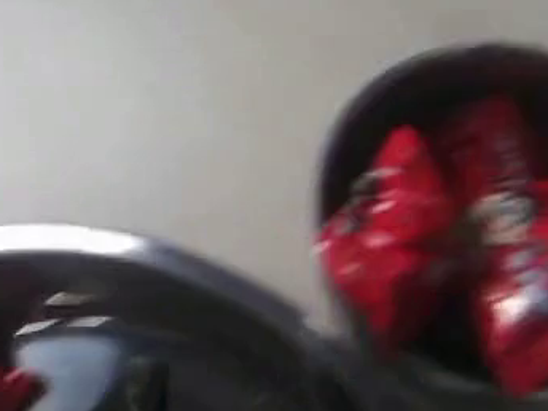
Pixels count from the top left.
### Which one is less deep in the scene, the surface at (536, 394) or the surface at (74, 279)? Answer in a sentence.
Looking at the surface at (536, 394) and the surface at (74, 279), what sits nearer the lens is the surface at (536, 394).

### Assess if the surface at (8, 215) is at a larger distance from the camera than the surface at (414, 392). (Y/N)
Y

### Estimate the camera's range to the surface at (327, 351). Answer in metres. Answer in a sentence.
The estimated depth of the surface at (327, 351) from the camera is 0.181 metres.

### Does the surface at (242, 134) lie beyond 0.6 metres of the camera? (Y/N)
N

